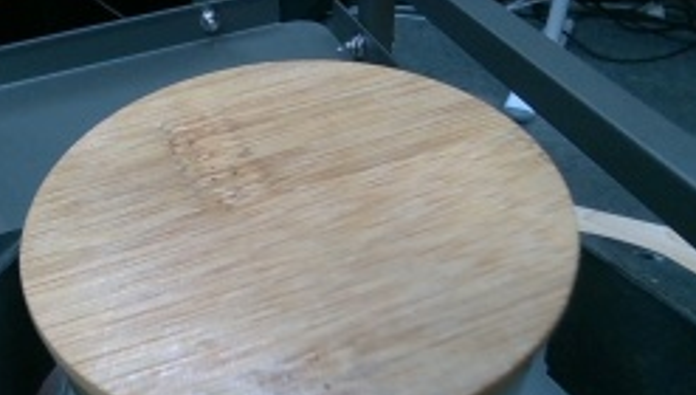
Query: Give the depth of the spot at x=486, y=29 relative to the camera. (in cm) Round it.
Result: Somewhere near 19 centimeters.
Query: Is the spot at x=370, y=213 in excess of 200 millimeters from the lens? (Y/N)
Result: N
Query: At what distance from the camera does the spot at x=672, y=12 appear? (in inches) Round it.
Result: The spot at x=672, y=12 sits about 71 inches away.
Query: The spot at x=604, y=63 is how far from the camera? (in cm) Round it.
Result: 168 centimeters, roughly.
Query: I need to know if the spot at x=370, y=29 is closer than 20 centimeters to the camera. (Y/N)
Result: N
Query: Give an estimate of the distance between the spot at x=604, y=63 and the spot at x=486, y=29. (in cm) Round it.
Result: Best guess: 164 centimeters.
